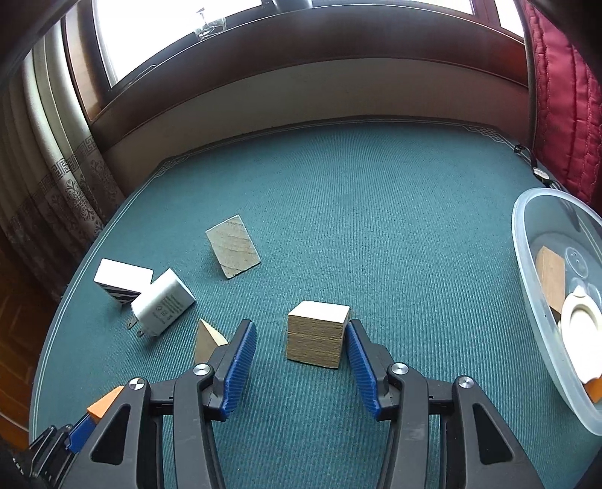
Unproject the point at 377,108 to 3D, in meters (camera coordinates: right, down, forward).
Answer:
(0.138, -0.290, 0.343)

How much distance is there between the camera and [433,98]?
298 millimetres

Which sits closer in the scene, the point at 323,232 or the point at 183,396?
the point at 183,396

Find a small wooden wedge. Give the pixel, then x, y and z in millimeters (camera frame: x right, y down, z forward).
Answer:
[209,338], at (-50, 40, 114)

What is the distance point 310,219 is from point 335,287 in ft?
0.24

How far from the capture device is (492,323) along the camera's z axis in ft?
0.35

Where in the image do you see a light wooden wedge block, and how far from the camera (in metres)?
[317, 333], 0.113 metres

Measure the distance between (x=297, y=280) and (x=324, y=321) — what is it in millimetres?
54

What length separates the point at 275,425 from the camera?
3.97 inches

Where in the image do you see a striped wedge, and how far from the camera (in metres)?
(122,280), 0.170 metres

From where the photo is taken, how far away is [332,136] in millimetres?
311

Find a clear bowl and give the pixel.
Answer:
(534, 285)

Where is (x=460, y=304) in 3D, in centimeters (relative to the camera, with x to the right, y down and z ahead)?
(10.0, 2.5, 12.1)

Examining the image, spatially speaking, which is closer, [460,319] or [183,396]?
[183,396]

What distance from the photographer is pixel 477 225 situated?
0.510 feet

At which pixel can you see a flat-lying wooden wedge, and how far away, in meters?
(233,251), 0.172 meters

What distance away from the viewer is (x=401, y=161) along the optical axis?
23.5 cm

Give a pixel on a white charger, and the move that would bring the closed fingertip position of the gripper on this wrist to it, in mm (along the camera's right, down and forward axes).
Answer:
(161,306), offset (-100, -7, 11)

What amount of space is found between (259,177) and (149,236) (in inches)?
6.32

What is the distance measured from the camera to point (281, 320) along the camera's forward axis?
0.14m

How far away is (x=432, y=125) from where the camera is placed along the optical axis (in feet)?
0.99

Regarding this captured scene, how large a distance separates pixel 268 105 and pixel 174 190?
0.773 feet

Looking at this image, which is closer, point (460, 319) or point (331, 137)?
point (460, 319)
